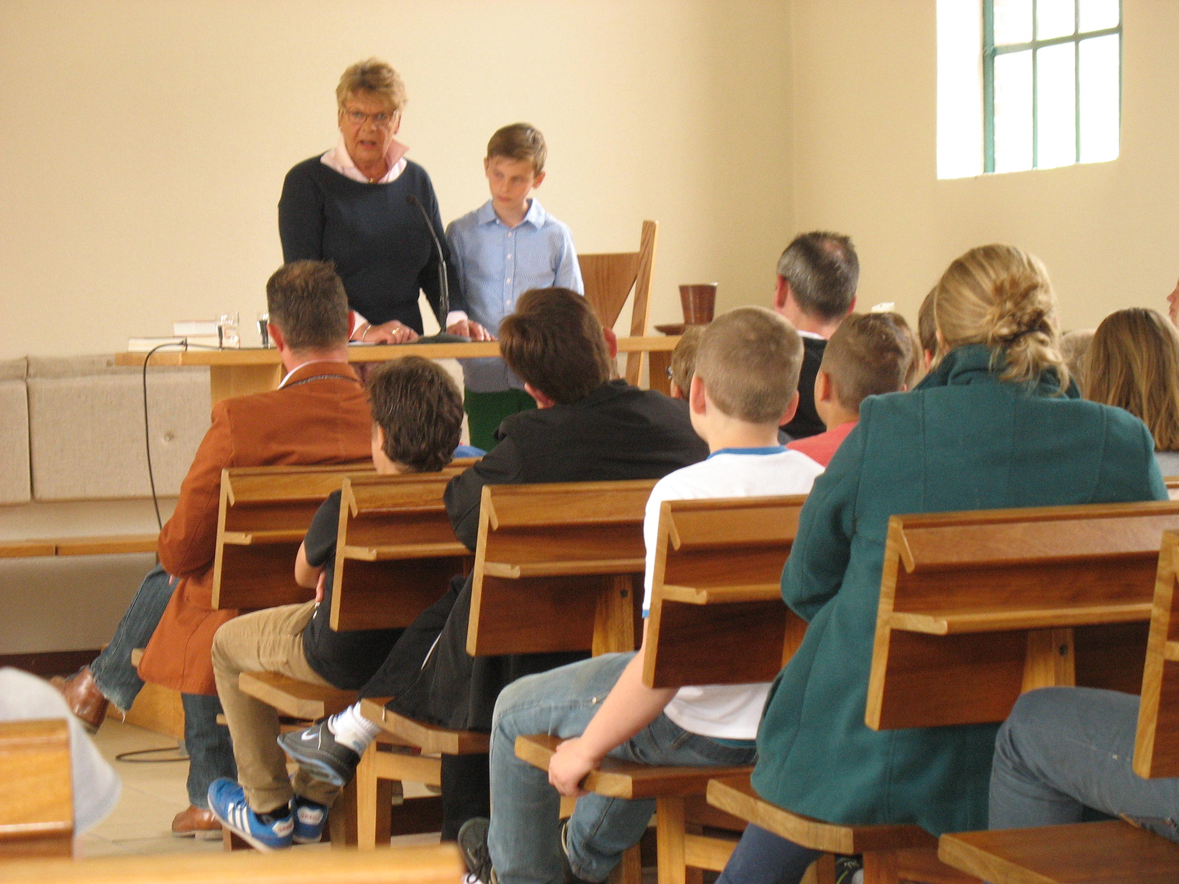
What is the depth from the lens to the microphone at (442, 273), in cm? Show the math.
Edges: (414, 196), (445, 333)
Physical size parallel to the image plane: about 40.1 cm
Size in pixels = sqrt((445 - 414)^2 + (333 - 196)^2) = 140 px
Focal length: about 2770 px
Distance from the camera = focal length * physical size / size in pixels = 2770 * 40.1 / 140 = 793.4 cm
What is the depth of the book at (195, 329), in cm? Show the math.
Edges: (173, 328), (217, 328)
Physical size parallel to the image plane: about 12.9 cm
Size in pixels = 217 - 173 = 44 px
Distance from the camera = focal length * physical size / size in pixels = 2770 * 12.9 / 44 = 812.1 cm
